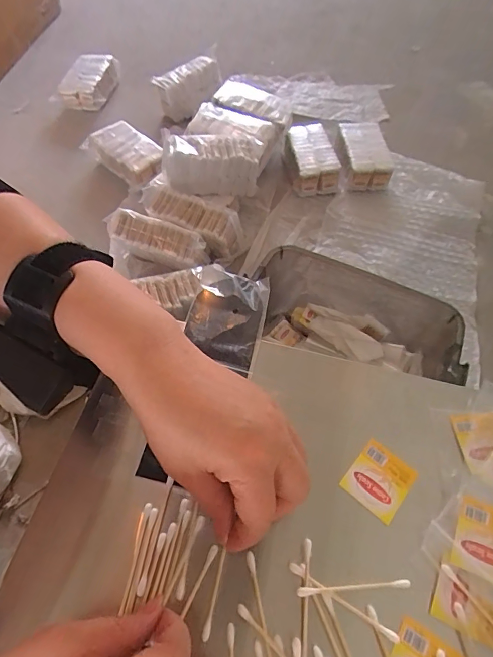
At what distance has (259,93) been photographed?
3.481 ft

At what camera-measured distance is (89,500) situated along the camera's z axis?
10.46 inches

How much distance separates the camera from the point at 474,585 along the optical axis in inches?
9.46

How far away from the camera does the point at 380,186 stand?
1.050m

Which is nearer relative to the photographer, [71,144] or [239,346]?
[239,346]

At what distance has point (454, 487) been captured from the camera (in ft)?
0.885

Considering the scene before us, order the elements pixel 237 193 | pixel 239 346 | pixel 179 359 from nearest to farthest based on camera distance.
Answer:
pixel 179 359, pixel 239 346, pixel 237 193

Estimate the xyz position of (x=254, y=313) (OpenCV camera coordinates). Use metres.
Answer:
(0.007, -0.013, 0.334)

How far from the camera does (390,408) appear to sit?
300mm

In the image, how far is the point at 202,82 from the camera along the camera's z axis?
118.1 centimetres

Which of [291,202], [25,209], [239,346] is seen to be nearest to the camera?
[25,209]

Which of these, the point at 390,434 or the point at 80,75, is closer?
the point at 390,434

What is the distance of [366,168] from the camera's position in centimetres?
103.7

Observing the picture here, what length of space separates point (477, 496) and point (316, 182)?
92.9 centimetres

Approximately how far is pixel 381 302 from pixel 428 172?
0.502 meters

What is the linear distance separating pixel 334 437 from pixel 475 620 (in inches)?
5.14

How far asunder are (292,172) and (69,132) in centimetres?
71.9

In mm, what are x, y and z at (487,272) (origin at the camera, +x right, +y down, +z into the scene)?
(576, -134, 936)

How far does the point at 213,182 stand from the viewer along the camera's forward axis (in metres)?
0.930

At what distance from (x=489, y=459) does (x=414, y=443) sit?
0.052 metres

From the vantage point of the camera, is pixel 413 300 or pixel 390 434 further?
pixel 413 300

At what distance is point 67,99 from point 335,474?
1.340 meters

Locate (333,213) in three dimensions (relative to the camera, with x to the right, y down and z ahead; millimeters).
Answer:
(221, -291, 996)
